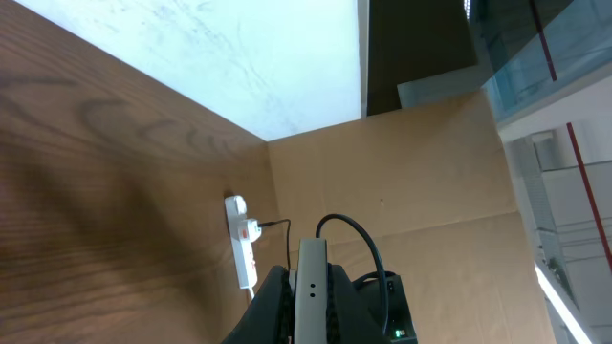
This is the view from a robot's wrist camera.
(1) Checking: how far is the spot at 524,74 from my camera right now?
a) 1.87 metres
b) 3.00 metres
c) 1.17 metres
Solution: b) 3.00 metres
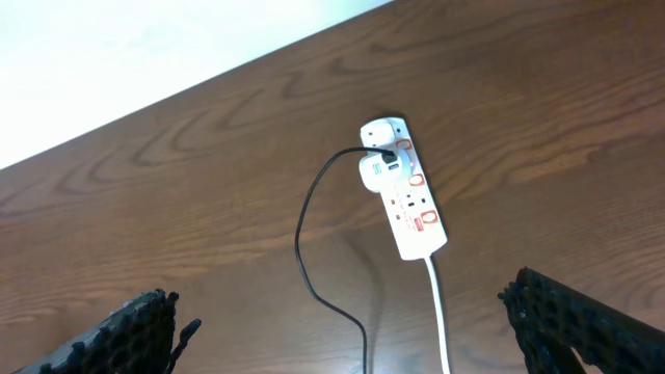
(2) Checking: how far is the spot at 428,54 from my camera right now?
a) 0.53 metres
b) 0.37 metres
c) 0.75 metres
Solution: a) 0.53 metres
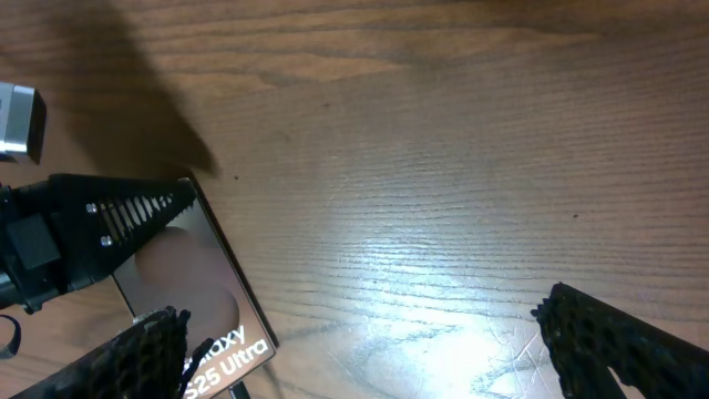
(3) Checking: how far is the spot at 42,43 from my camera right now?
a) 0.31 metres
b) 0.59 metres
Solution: a) 0.31 metres
